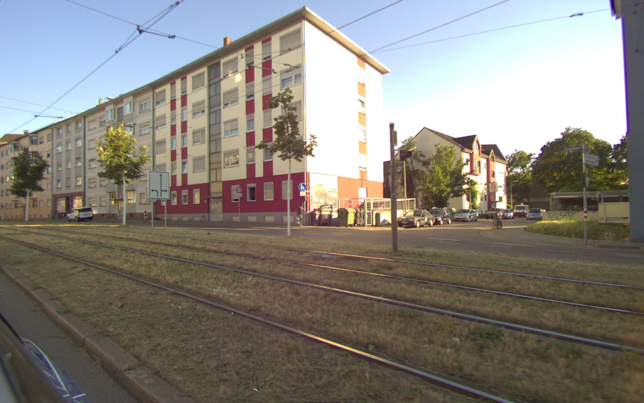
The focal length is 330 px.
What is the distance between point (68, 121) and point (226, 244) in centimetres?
5728

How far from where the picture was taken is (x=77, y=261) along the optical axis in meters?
8.09

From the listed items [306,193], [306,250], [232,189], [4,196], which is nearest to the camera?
[306,250]

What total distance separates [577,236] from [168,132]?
37.4 m

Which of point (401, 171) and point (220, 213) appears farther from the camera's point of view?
point (401, 171)

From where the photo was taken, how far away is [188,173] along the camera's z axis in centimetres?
3503

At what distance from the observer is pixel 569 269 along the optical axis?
252 inches

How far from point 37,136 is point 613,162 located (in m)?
89.9

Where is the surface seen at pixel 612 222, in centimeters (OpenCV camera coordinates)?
(1647, 118, 1865)

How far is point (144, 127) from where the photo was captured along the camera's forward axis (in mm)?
40854

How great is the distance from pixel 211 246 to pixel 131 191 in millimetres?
39315

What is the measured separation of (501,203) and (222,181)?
5629 cm

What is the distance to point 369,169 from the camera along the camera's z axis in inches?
1317

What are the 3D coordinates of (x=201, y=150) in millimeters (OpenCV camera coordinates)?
(-11670, -4866, 33645)

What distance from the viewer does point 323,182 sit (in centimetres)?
2711

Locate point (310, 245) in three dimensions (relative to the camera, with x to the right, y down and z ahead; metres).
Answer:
(-0.20, 1.37, 10.57)

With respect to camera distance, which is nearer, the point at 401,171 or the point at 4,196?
the point at 401,171

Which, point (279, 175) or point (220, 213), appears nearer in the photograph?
point (279, 175)

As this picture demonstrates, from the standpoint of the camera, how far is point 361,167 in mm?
32795

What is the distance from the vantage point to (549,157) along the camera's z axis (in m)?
46.8

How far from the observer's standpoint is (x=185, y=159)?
1389 inches

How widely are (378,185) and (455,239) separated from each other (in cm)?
2008

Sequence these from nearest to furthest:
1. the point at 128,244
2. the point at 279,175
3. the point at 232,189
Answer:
the point at 128,244, the point at 279,175, the point at 232,189
